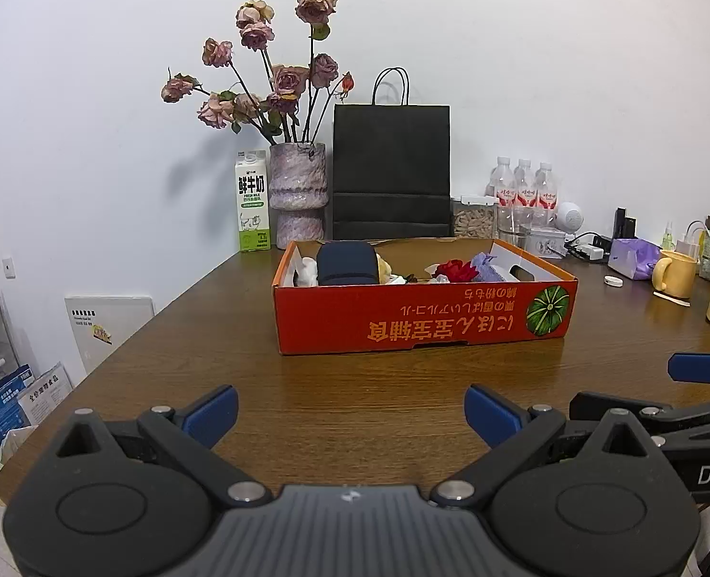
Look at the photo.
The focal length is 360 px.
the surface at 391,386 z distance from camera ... 30 cm.
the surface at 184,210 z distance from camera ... 88 cm.
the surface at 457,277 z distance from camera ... 40 cm.
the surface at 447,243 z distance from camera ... 55 cm.
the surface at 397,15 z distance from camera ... 70 cm.
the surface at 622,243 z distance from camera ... 62 cm.
